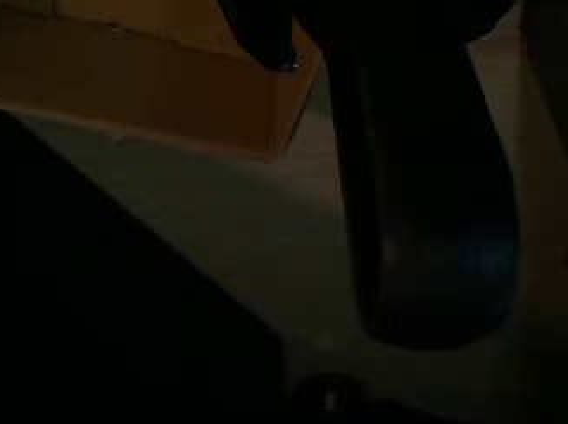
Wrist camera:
How far back from the lens is the spot at (57, 4)? 29.3 inches.
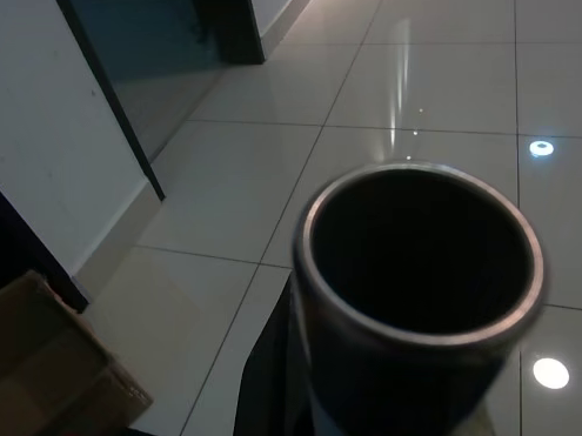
How far back from the lens is the spot at (298, 260)? 2.2 inches.
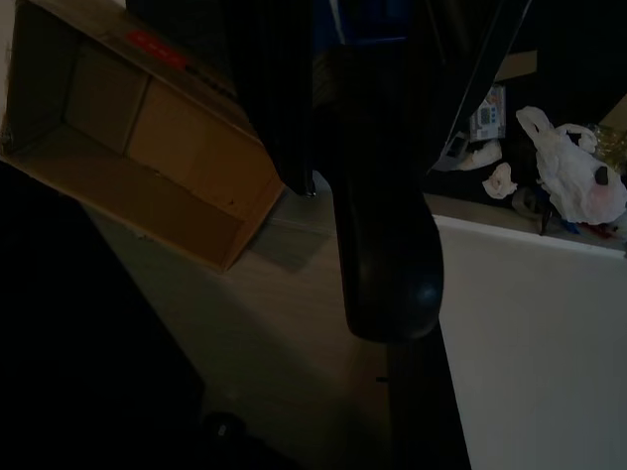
How far back from the lens is the spot at (91, 201)? 25.3 inches.
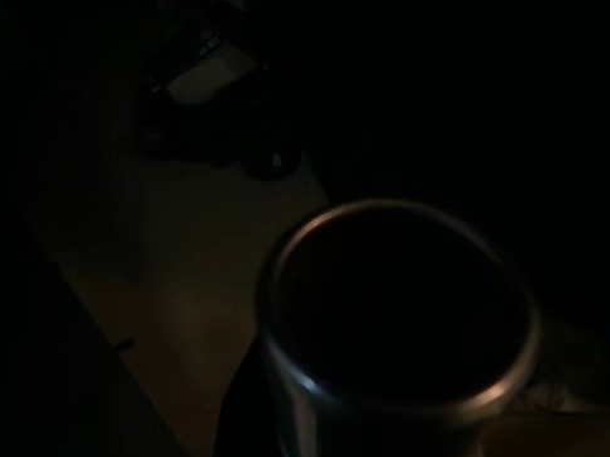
How far back from the lens is the spot at (253, 101)? 43.0 inches.
